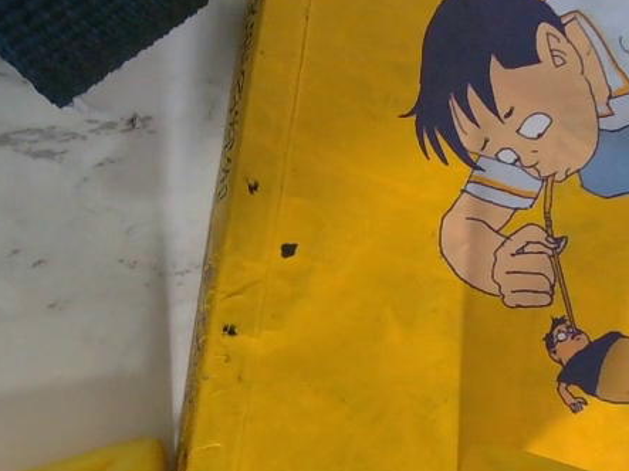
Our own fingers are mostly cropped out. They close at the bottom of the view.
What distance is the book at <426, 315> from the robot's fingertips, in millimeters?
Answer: About 33 mm from the book at <426, 315>.
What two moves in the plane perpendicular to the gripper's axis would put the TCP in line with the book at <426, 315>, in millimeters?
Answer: Move 20 mm right and 21 mm up.
